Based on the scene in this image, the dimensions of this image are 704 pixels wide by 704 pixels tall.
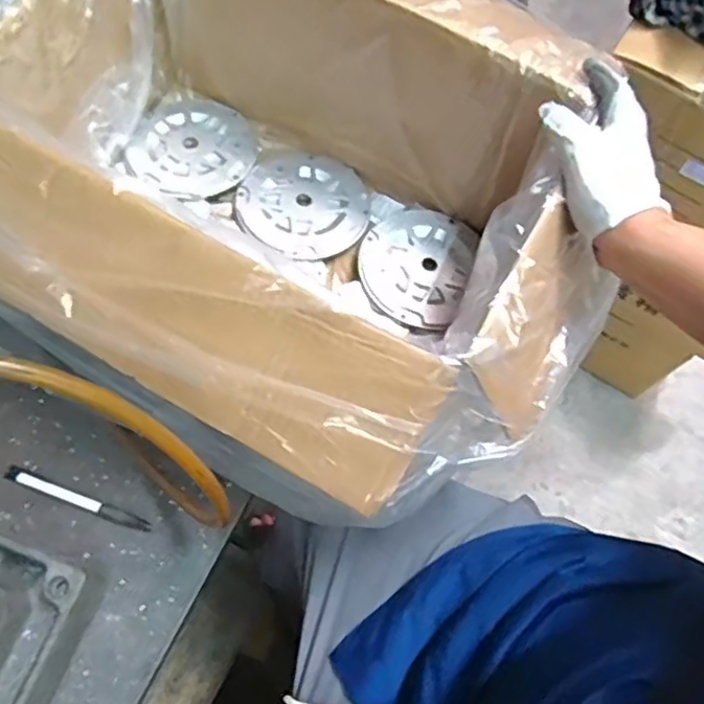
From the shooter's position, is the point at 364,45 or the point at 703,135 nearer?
the point at 364,45

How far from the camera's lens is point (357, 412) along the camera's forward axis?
425 millimetres

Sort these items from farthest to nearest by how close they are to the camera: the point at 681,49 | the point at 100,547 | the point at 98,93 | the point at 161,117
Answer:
the point at 681,49
the point at 161,117
the point at 98,93
the point at 100,547

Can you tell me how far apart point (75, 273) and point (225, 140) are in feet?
0.999

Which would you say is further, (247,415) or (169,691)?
(169,691)

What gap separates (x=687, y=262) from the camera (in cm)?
44.0

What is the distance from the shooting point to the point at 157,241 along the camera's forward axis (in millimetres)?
445

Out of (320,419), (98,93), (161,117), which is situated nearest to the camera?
(320,419)

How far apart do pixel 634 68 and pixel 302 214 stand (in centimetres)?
48.9

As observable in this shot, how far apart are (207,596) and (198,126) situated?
677 mm

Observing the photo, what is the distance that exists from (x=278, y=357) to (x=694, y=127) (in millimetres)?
709

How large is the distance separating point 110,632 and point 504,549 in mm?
335

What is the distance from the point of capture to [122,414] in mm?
351

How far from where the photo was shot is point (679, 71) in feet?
2.726

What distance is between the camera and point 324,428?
428mm

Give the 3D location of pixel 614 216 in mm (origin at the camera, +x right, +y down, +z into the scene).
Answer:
(179, -92, 453)

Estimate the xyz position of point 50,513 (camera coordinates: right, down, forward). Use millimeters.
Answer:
(-268, 144, 571)

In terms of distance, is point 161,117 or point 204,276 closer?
point 204,276

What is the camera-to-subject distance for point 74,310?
461 mm

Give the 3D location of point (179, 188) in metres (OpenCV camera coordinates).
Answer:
(-0.178, -0.167, 0.676)

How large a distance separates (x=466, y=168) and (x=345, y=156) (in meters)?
0.146

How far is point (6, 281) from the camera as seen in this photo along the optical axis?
471mm

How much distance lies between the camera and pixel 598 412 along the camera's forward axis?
1.365 m
